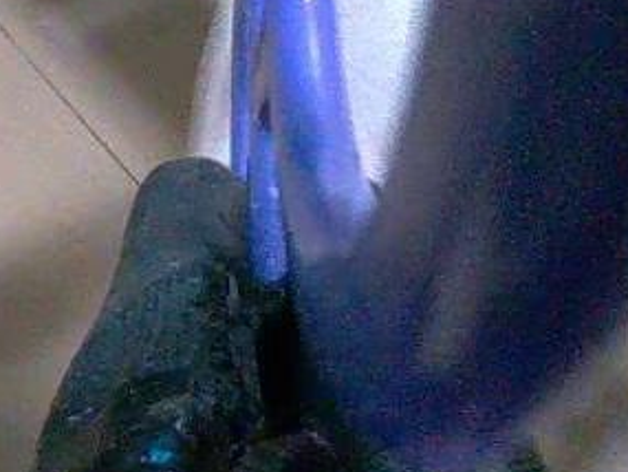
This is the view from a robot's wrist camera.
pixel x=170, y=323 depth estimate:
6.5 cm
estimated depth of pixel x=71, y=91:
104.5 cm
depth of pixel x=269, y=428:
6.6 cm
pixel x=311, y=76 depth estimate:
7.2 cm
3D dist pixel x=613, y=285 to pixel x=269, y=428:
2.5 cm
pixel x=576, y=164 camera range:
5.7 cm
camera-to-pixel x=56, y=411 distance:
6.5 cm
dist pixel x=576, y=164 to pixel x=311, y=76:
2.4 cm
